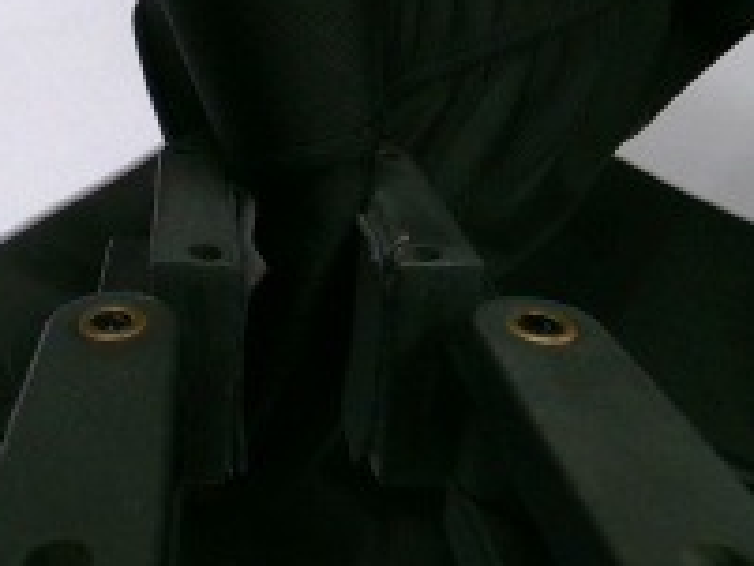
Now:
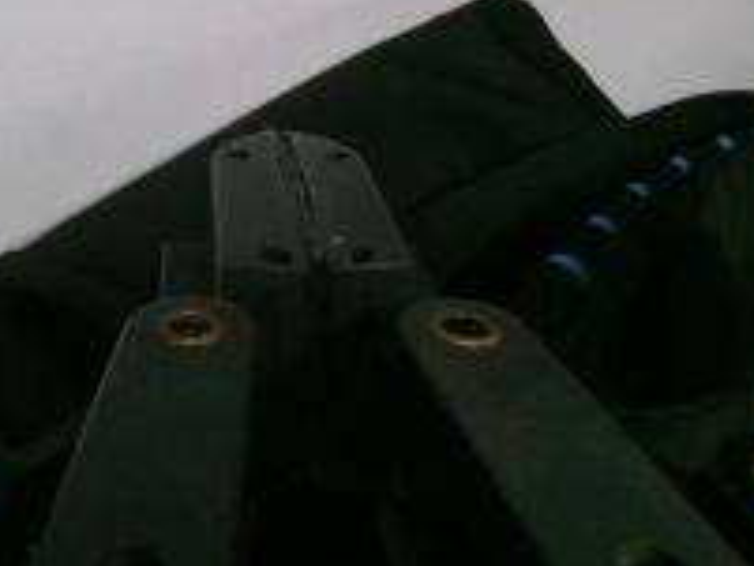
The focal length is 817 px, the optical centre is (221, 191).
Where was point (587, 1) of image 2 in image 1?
hidden
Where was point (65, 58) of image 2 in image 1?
[67, 182]
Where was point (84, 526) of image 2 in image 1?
on the gripper
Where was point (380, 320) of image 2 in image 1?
on the gripper
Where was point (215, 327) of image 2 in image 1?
on the gripper
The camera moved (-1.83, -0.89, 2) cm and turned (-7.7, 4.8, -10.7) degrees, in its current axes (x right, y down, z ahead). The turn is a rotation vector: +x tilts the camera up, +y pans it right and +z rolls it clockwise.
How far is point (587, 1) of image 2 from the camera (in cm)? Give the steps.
In image 1: hidden, so can't triangulate
Depth by eye ≈ 28.9 cm
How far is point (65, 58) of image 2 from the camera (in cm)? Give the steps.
In image 1: (67, 182)
Lens distortion: small
Without the rotation = (67, 182) rotated by (7.7, -4.8, 10.7) degrees = (8, 35)
Shift in x = 8 - 65 = -57 px
Pixels from centre = 8 - 221 = -213 px
Depth = (focal length * move right - pixels from centre * move ahead) / shift = (817 * (-1.83) - (-213) * 2) / (-57) = (-1495.11 - (-426)) / (-57) = -1069.11 / (-57) = 18.8 cm
